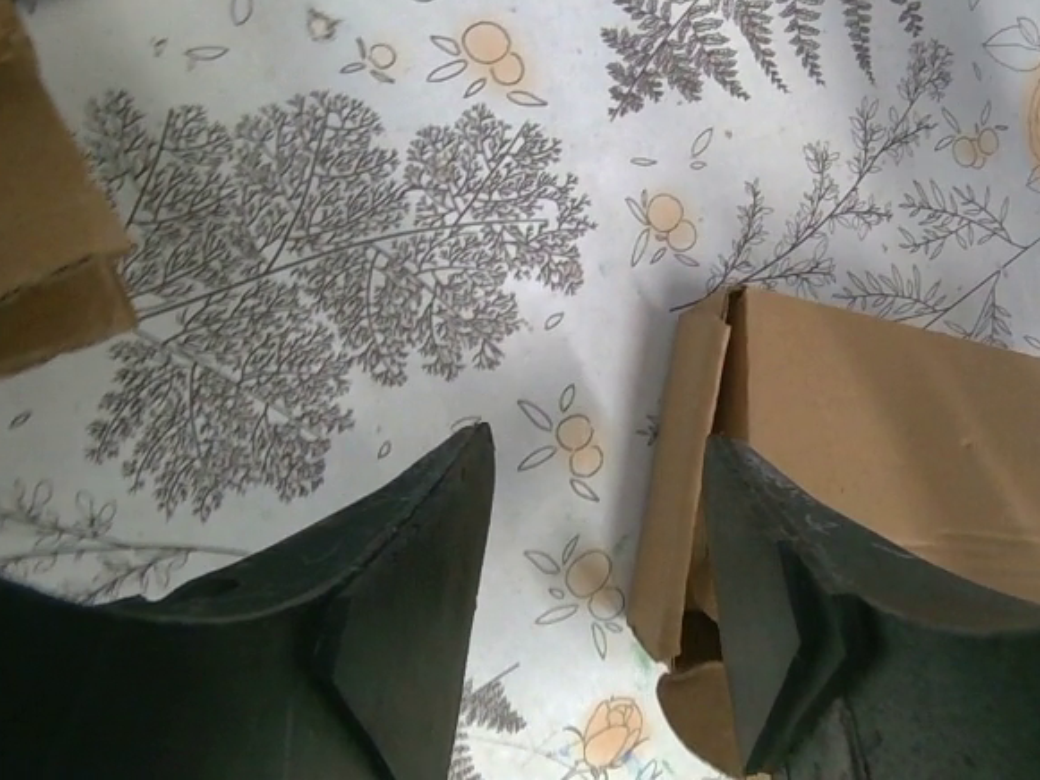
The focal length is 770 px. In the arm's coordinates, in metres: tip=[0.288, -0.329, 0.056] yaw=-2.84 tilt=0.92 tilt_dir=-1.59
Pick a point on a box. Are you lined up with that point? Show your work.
Box: at (933, 430)
Where the gripper would land if it went straight down: (530, 432)
Error right in the image: about 0.095 m
Error up in the image: about 0.001 m
Image right, in the arm's axes = (cos(yaw), sin(yaw)) = (cos(-2.84), sin(-2.84)) = (-0.955, -0.297)
Image up, in the arm's axes = (-sin(yaw), cos(yaw)) = (0.297, -0.955)
Move = error right * image right + error up * image up = 0.095 * (-0.955, -0.297) + 0.001 * (0.297, -0.955) = (-0.090, -0.029) m
New position = tip + move = (0.288, -0.329) + (-0.090, -0.029) = (0.198, -0.358) m
Distance to move = sqrt((-0.090)^2 + (-0.029)^2) = 0.095 m
Lined up (within 0.02 m)? 0.095 >= 0.02, so no
